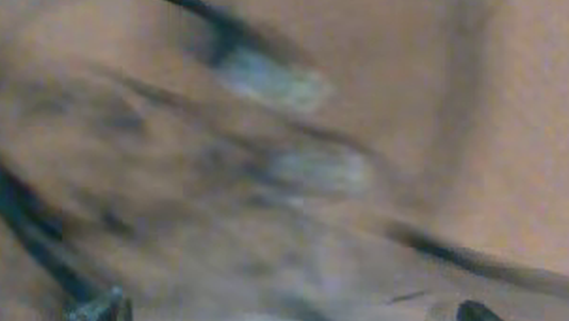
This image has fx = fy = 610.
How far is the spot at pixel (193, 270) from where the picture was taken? The camera is separated from the spot at pixel (193, 270) by 14.1 inches.
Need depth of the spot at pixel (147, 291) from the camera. The spot at pixel (147, 291) has a depth from the camera of 15.1 inches.
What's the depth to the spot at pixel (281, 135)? The z-distance from the camera to the spot at pixel (281, 135) is 12.3 inches.
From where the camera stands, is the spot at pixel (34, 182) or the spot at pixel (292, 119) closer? Of the spot at pixel (34, 182) and the spot at pixel (292, 119), the shallower in depth is the spot at pixel (292, 119).
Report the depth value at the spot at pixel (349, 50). The photo places the spot at pixel (349, 50) at a depth of 11.2 inches.
